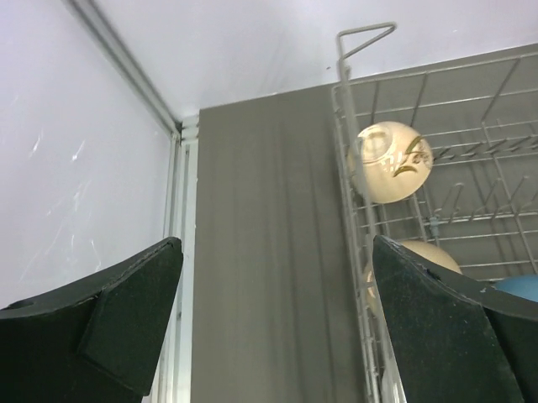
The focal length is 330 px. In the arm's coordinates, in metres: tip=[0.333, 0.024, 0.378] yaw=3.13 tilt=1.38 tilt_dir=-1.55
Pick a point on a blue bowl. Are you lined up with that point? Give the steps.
Blue bowl: pixel (524, 285)
Going straight down, the gripper lands at: (325, 338)
Error right in the image ≈ 0.212 m
Error up in the image ≈ 0.031 m
Image right, in the arm's axes = (cos(yaw), sin(yaw)) = (cos(3.13), sin(3.13)) = (-1.000, 0.012)
Image up, in the arm's axes = (-sin(yaw), cos(yaw)) = (-0.012, -1.000)
Move = error right × image right + error up × image up = 0.212 × (-1.000, 0.012) + 0.031 × (-0.012, -1.000) = (-0.212, -0.028) m
Goal = tip + move = (0.333, 0.024) + (-0.212, -0.028) = (0.121, -0.004) m
Length of the move = √((-0.212)² + (-0.028)²) = 0.214 m
Lined up (within 0.02 m)? 0.214 ≥ 0.02, so no
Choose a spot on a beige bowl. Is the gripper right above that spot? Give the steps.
Beige bowl: pixel (397, 154)
Going straight down, the gripper lands at: (325, 338)
Error right in the image ≈ 0.113 m
Error up in the image ≈ 0.198 m
Image right, in the arm's axes = (cos(yaw), sin(yaw)) = (cos(3.13), sin(3.13)) = (-1.000, 0.012)
Image up, in the arm's axes = (-sin(yaw), cos(yaw)) = (-0.012, -1.000)
Move = error right × image right + error up × image up = 0.113 × (-1.000, 0.012) + 0.198 × (-0.012, -1.000) = (-0.115, -0.197) m
Goal = tip + move = (0.333, 0.024) + (-0.115, -0.197) = (0.218, -0.173) m
Length of the move = √((-0.115)² + (-0.197)²) = 0.228 m
Lined up (within 0.02 m)? 0.228 ≥ 0.02, so no
